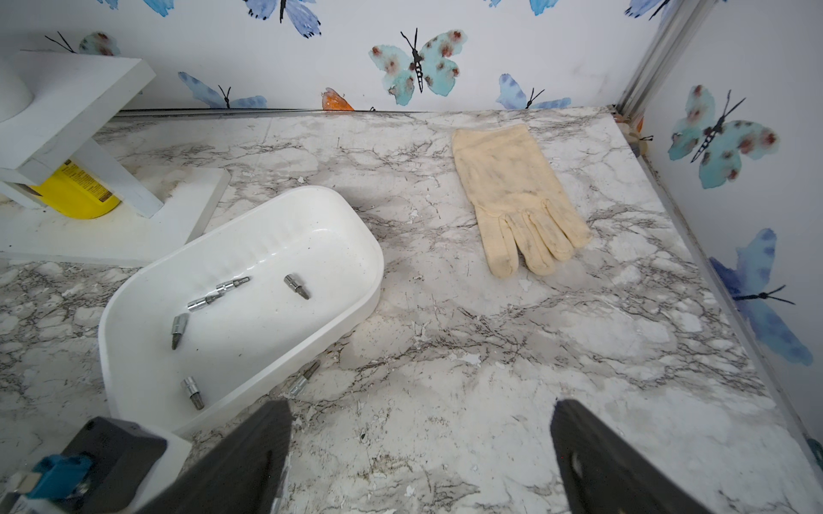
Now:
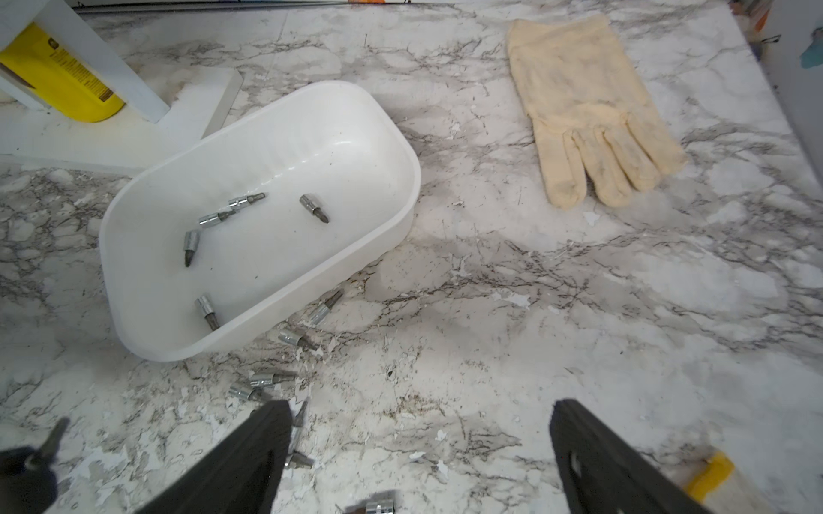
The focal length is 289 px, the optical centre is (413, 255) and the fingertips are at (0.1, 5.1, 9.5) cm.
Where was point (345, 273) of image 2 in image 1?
[323, 345]
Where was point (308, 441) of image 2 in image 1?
[287, 510]
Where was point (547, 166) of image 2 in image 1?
[488, 244]
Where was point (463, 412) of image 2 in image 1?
[428, 467]
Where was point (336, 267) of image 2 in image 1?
[319, 340]
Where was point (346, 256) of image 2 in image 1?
[329, 330]
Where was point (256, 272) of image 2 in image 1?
[240, 350]
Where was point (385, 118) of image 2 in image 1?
[354, 213]
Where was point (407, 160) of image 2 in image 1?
[373, 246]
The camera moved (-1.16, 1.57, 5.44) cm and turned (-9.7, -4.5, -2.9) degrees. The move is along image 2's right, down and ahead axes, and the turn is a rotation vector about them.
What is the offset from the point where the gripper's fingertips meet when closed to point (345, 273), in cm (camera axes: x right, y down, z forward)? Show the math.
Match in image 1: (323, 345)
Lens distortion: small, but non-square pixels can throw off triangulation
Estimated depth ≈ 24.0 cm
Right of the camera = (x - centre x) × depth / focal length = (345 - 413) × 24.0 / 289 = -5.6 cm
Down from the camera = (y - centre y) × depth / focal length = (273 - 255) × 24.0 / 289 = 1.5 cm
Offset = (right, down, depth) - fingertips = (-5.6, 1.5, 24.0) - (0.1, 5.1, 9.5) = (-5.7, -3.6, 14.5) cm
Between the fingers? no
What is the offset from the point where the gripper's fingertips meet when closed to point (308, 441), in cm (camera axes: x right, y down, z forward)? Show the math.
Match in image 1: (287, 510)
Lens distortion: small, but non-square pixels can throw off triangulation
Estimated depth ≈ 22.4 cm
Right of the camera ≈ -8.1 cm
Down from the camera ≈ 13.5 cm
Offset = (right, down, depth) - fingertips = (-8.1, 13.5, 22.4) - (0.1, 5.1, 9.5) = (-8.2, 8.4, 12.9) cm
Between the fingers? no
